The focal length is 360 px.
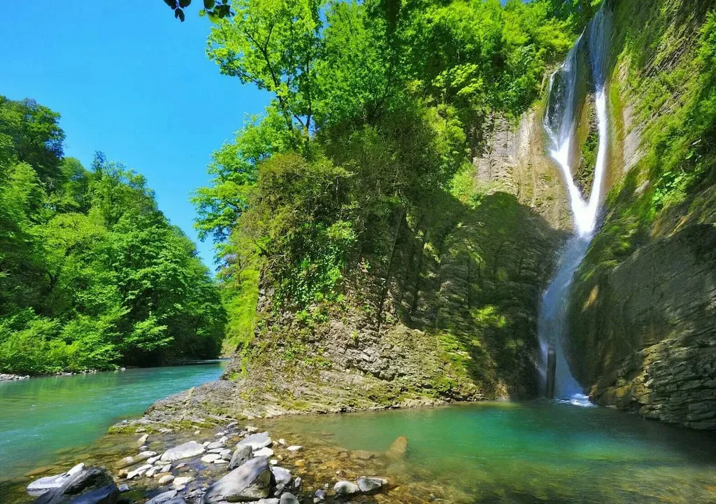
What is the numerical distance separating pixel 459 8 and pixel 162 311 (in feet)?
95.3

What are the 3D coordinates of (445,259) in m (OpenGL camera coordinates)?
(3.50, -0.29, -14.44)

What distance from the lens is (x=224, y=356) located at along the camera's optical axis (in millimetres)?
41812

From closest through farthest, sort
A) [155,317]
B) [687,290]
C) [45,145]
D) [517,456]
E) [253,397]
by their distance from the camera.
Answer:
[517,456] < [687,290] < [253,397] < [155,317] < [45,145]

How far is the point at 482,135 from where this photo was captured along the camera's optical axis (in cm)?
2245

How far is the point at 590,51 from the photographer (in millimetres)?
21531

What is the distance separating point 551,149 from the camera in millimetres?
22000

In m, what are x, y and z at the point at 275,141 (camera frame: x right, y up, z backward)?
(-3.60, 4.85, -15.84)

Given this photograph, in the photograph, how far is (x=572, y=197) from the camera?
18906 millimetres

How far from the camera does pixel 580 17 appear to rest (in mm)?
25891

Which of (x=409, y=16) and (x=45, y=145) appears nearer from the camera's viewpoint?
(x=409, y=16)

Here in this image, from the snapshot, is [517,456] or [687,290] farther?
[687,290]

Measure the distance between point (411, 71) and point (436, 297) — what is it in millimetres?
10685

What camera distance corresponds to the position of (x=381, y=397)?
9.79 meters

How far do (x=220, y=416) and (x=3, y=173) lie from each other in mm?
23100

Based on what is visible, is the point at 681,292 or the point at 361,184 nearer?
the point at 681,292

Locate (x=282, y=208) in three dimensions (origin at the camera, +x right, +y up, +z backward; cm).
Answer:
(-237, 134, -1132)

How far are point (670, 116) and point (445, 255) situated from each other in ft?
30.9

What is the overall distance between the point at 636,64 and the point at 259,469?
21.3 metres

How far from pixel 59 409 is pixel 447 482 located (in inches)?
418

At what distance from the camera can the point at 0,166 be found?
21109mm

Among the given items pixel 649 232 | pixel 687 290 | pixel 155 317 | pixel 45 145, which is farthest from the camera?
pixel 45 145

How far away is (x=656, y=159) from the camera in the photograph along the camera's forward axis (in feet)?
42.0
